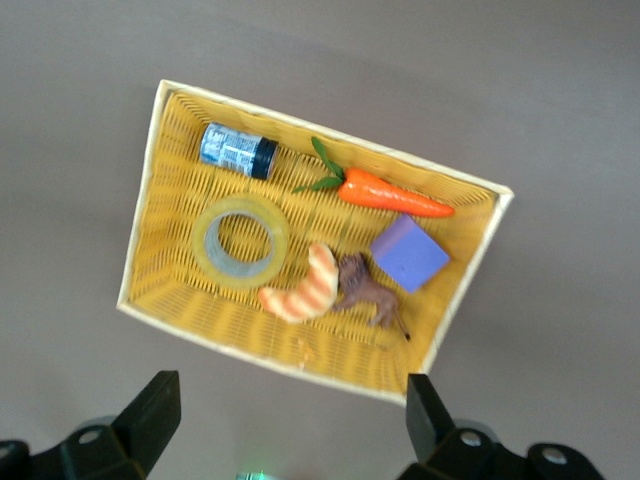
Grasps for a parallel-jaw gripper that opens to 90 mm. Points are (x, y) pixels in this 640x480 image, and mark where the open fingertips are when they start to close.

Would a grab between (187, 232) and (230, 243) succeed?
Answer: Yes

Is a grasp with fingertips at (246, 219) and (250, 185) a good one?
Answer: Yes

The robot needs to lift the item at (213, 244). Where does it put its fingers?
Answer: [[202, 202], [229, 226]]

